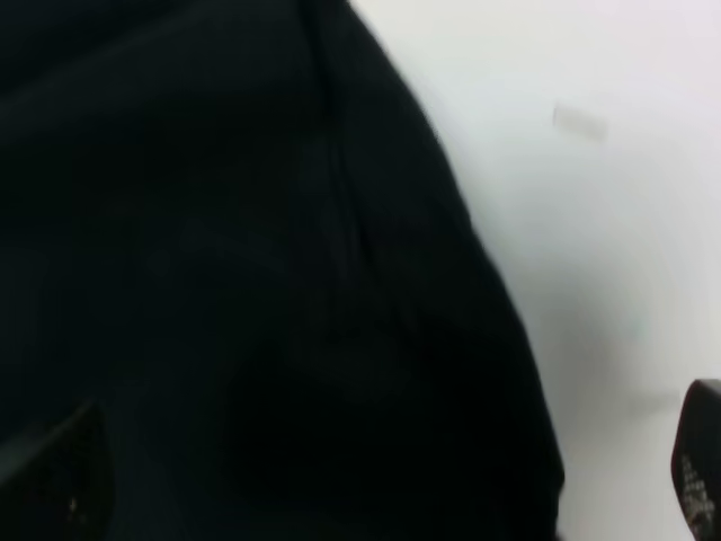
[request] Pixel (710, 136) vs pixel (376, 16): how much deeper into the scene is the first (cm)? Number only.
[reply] 5.5
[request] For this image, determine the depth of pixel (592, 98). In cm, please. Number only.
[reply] 32.7
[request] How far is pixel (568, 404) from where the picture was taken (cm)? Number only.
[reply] 32.0
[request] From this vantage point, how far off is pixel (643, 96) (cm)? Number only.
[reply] 33.6
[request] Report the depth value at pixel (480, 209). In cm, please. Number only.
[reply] 30.8
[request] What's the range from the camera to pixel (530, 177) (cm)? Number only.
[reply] 31.7
